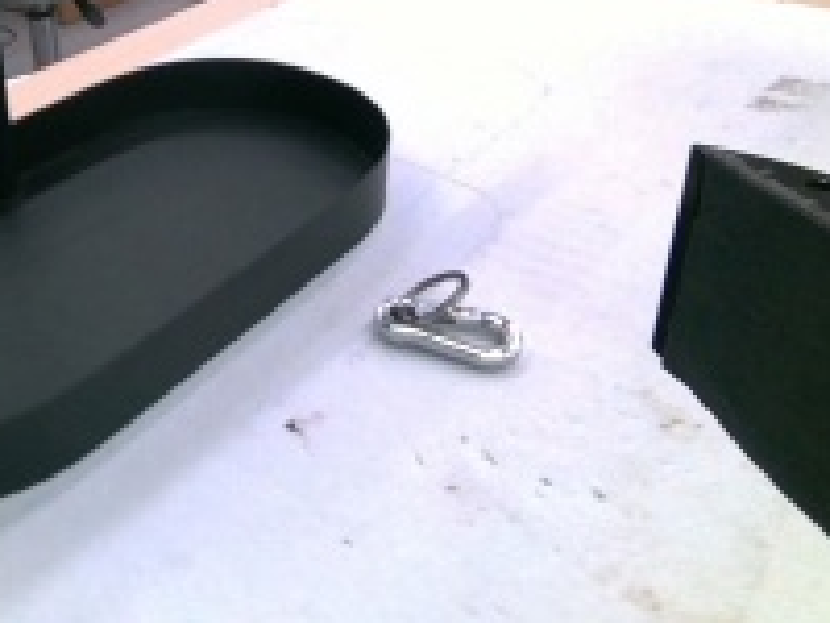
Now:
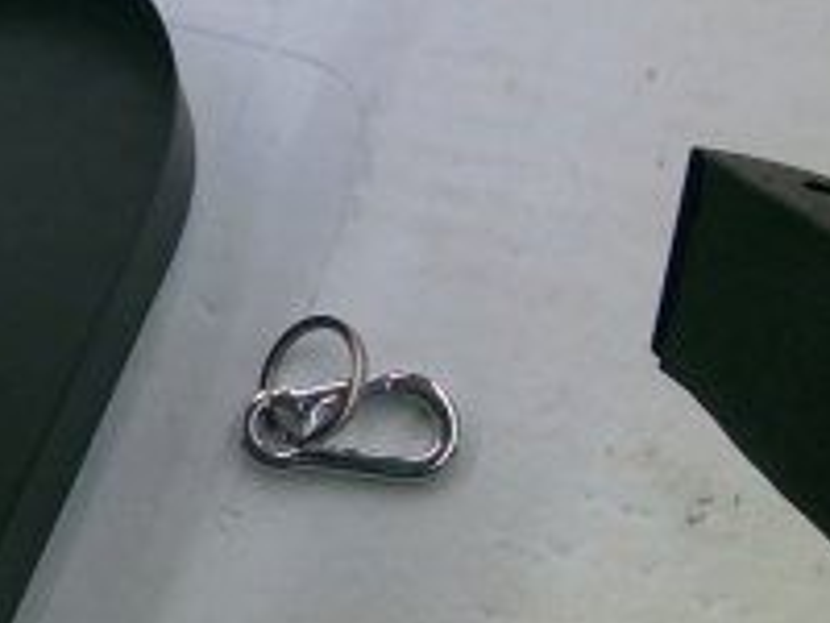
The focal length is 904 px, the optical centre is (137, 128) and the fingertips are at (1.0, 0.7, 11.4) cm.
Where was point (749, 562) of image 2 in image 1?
[697, 452]
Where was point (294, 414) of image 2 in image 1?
[413, 316]
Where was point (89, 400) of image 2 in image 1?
[279, 280]
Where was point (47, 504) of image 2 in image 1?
[235, 318]
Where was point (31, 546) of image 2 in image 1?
[219, 333]
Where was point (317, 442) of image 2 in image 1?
[424, 332]
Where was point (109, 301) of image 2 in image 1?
[303, 234]
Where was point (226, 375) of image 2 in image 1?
[372, 301]
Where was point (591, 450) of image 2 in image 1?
[606, 383]
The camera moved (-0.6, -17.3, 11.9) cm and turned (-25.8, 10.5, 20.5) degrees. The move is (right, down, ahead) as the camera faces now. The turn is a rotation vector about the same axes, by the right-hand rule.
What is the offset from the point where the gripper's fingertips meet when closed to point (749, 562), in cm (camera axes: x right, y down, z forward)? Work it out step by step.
In image 1: (697, 452)
Lens distortion: small
Without the rotation = (697, 452) rotated by (25.8, -10.5, -20.5) degrees = (485, -137)
Shift in y = -137 − 562 = -699 px
Pixels from centre = -137 − 128 = -265 px
Depth = (focal length × move down − pixels from centre × move ahead) ÷ shift = (904 × (-17.3) − (-265) × 11.9) ÷ (-699) = (-15639.2 − (-3153.5)) ÷ (-699) = -12485.7 ÷ (-699) = 17.9 cm
Right of the camera ≈ 12.2 cm
Down from the camera ≈ 8.7 cm
Offset = (right, down, depth) − fingertips = (12.2, 8.7, 17.9) − (1.0, 0.7, 11.4) = (11.2, 8.0, 6.5) cm
Would closing now pinch that exact spot? no
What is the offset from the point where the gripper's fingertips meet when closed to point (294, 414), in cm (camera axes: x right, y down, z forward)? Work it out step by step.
In image 1: (413, 316)
Lens distortion: small
Without the rotation = (413, 316) rotated by (25.8, -10.5, -20.5) degrees = (220, -169)
Shift in y = -169 − 414 = -583 px
Pixels from centre = -169 − 128 = -297 px
Depth = (focal length × move down − pixels from centre × move ahead) ÷ shift = (904 × (-17.3) − (-297) × 11.9) ÷ (-583) = (-15639.2 − (-3534.3)) ÷ (-583) = -12104.9 ÷ (-583) = 20.8 cm
Right of the camera = (x − centre x) × depth ÷ focal length = (294 − 137) × 20.8 ÷ 904 = 3.6 cm
Down from the camera = (y − centre y) × depth ÷ focal length = (414 − 128) × 20.8 ÷ 904 = 6.6 cm
Offset = (right, down, depth) − fingertips = (3.6, 6.6, 20.8) − (1.0, 0.7, 11.4) = (2.6, 5.9, 9.4) cm
Would closing now pinch that exact spot? no
